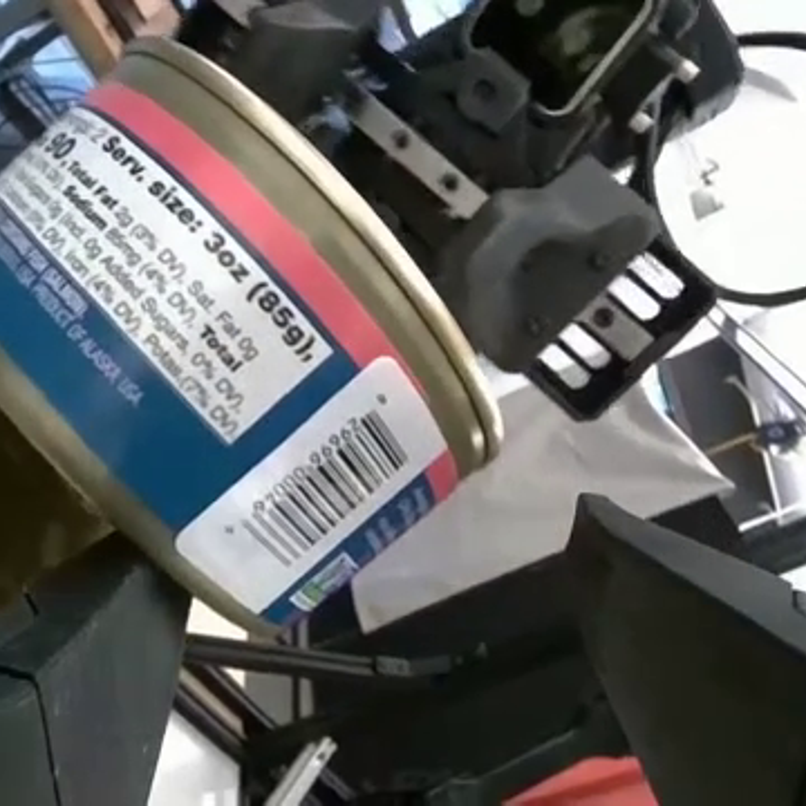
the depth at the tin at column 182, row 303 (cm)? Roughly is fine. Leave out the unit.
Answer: 8
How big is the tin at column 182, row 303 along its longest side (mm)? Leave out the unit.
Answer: 71
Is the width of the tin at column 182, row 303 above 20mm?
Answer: Yes
